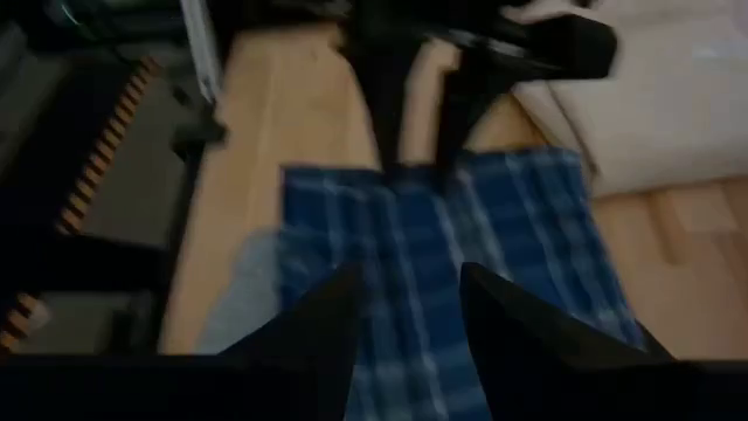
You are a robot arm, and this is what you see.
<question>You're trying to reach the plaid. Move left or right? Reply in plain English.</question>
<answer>Compared with the jaws, the plaid is off to the right.</answer>
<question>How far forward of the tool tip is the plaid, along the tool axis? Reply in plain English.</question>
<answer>Along the gripper's pointing direction, the plaid lies ahead of the fingertips by 3.9 inches.</answer>
